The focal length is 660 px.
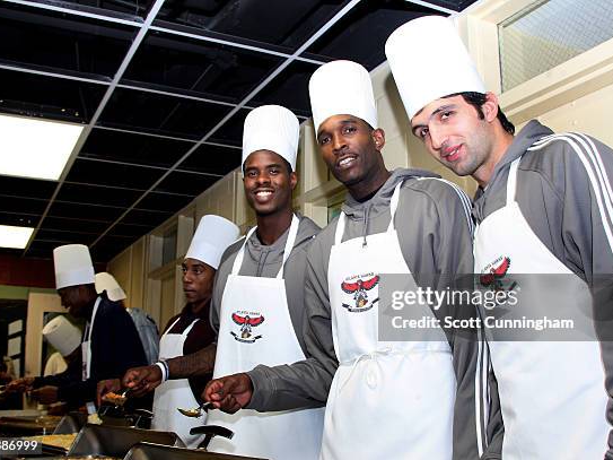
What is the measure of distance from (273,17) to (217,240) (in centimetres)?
102

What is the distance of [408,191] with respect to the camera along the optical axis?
1.61 m

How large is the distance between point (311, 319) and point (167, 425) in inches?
47.5

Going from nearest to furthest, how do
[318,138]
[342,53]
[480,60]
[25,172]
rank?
[318,138]
[480,60]
[342,53]
[25,172]

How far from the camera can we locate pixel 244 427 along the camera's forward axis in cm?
187

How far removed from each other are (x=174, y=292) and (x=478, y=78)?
474cm

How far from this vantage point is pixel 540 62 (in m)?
2.26

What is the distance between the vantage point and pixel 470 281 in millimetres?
1402

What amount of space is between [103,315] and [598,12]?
2368mm

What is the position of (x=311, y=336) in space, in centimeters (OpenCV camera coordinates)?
(1, 29, 181)

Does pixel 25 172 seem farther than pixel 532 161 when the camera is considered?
Yes

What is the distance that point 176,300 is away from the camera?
5610 millimetres

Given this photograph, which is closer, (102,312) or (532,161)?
(532,161)

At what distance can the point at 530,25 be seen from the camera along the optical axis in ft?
7.66

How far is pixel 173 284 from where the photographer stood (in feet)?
19.8

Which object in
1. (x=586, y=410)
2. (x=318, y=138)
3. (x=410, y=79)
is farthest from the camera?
(x=318, y=138)

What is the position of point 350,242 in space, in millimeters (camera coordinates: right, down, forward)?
(110, 31, 1656)

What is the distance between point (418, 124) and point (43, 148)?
11.1 ft

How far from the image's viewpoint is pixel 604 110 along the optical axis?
6.34ft

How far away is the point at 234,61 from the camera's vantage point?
3.08 metres

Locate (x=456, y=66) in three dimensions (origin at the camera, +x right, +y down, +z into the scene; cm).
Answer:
(33, -36, 145)

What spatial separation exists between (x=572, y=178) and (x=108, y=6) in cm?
214

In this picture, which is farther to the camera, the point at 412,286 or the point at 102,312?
the point at 102,312
